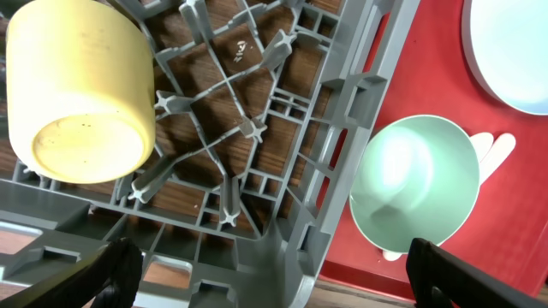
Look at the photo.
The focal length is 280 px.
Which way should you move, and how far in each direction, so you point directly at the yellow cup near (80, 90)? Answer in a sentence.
The in-plane displacement between the gripper axis and the yellow cup near (80, 90) amounts to 8.0 cm left and 4.6 cm up.
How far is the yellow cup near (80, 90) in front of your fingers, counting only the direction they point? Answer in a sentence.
Moving straight along its axis, the tool tip reaches the level of the yellow cup near (80, 90) after 4.4 cm.
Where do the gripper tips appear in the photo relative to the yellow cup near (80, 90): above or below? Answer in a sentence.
In the photo, the gripper tips are below the yellow cup near (80, 90).
